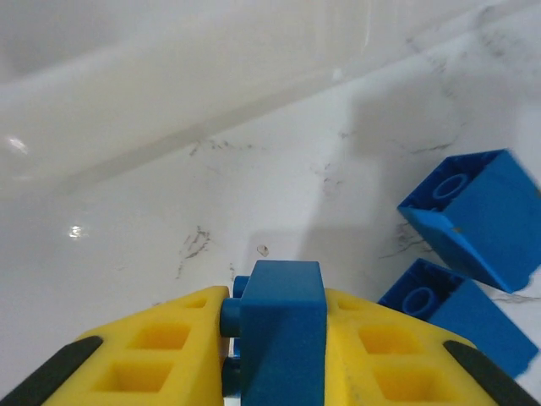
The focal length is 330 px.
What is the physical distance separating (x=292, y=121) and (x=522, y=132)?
10.0 cm

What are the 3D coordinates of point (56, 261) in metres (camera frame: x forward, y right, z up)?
(0.126, -0.082, -0.023)

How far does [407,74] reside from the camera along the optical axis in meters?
0.135

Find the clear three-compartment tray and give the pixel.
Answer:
(170, 85)

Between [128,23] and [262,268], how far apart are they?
0.336 feet

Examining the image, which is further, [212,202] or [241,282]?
[212,202]

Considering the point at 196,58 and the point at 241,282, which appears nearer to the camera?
the point at 241,282

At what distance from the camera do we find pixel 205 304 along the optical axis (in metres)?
0.080

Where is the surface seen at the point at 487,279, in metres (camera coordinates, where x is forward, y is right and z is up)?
(0.116, 0.077, -0.028)

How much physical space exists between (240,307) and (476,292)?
8.3cm

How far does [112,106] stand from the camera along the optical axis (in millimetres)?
124

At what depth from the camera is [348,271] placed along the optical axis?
13.7cm

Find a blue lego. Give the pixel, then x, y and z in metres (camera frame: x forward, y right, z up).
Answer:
(279, 325), at (0.073, 0.002, -0.027)

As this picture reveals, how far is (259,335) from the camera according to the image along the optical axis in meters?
0.073

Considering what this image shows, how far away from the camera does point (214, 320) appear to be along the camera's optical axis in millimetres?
73

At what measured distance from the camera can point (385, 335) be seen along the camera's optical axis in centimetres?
7.1

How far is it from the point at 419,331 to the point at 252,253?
2.98 inches

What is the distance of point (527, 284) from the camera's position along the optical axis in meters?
0.110
